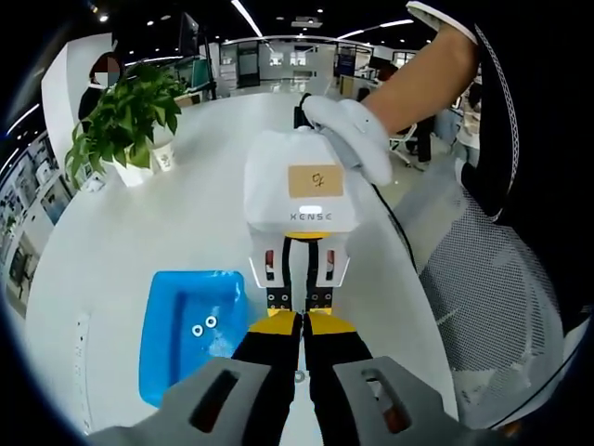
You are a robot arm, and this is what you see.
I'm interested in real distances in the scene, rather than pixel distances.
The spot at pixel <185, 322> to the spot at pixel <407, 168>, how far?
Approx. 2347 mm
Which object, the spot at pixel <407, 168> or the spot at pixel <277, 259>, has more distance to the camera?
The spot at pixel <407, 168>
How far are the spot at pixel <223, 164> and the spot at pixel <321, 166> from each other?
Approx. 449 mm
